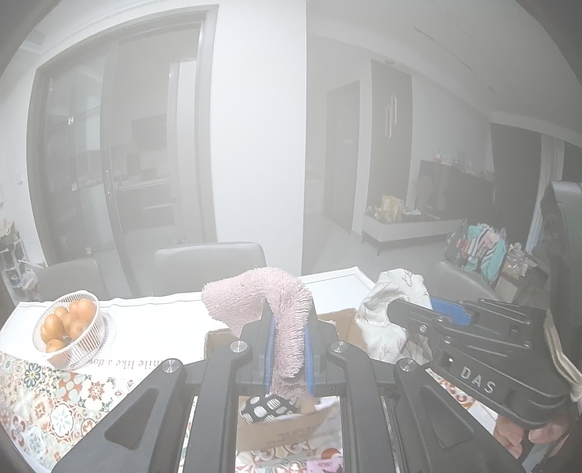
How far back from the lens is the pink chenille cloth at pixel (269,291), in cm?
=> Roughly 11.5 cm.
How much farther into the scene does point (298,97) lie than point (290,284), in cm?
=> My estimate is 104.0 cm.
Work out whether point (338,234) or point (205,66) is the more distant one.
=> It would be point (338,234).
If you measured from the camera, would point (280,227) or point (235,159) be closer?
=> The closer one is point (235,159).
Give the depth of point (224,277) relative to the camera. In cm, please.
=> Approximately 64.3 cm.
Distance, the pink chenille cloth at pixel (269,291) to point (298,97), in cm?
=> Estimated: 140.1 cm.
